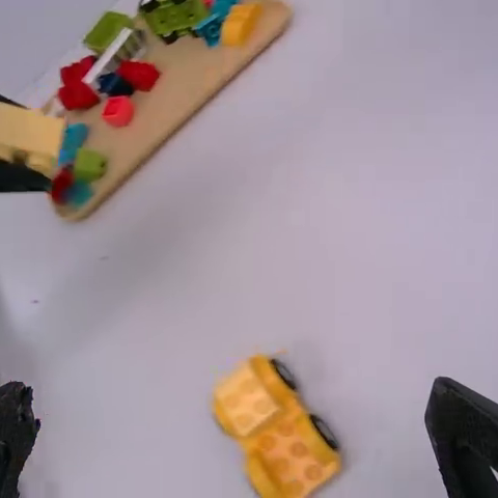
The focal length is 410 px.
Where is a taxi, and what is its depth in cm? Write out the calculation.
Position in the image: (277, 425)
Opposite edges: (242, 452), (305, 408)
Apparent size = sqrt((305 - 242)^2 + (452 - 408)^2) = 77 px
Real size ≈ 5.5 cm
Distance from the camera = focal length * real size / apparent size = 410 * 5.5 / 77 = 29.3 cm
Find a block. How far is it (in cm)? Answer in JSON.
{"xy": [24, 136], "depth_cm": 17.8}
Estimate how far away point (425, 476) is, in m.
0.248
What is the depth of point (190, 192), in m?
0.433
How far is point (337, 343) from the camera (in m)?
0.304
